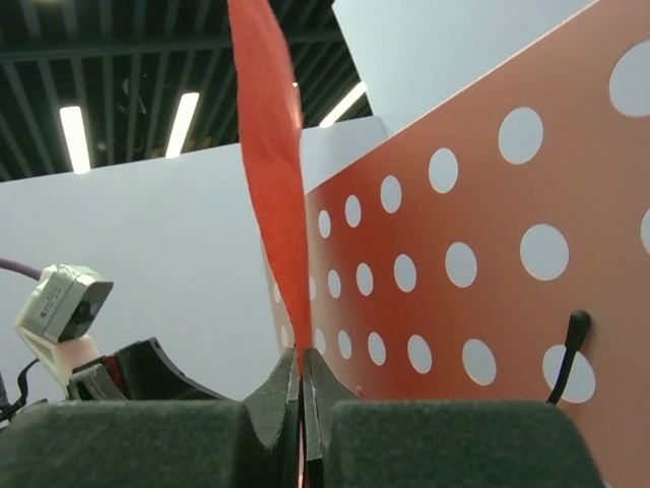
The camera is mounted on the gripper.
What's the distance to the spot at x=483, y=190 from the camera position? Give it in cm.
17.8
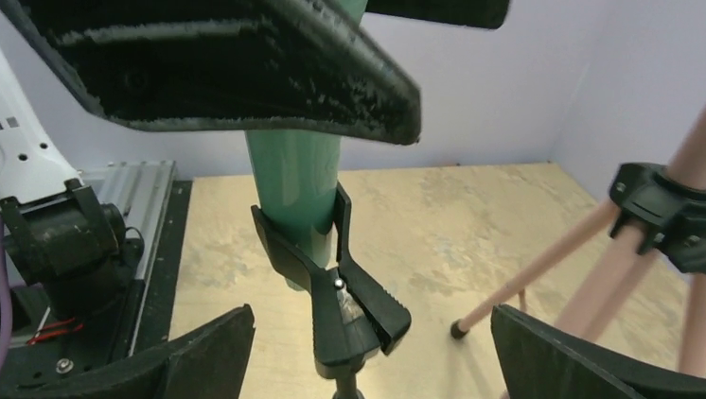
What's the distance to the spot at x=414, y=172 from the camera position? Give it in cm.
75.8
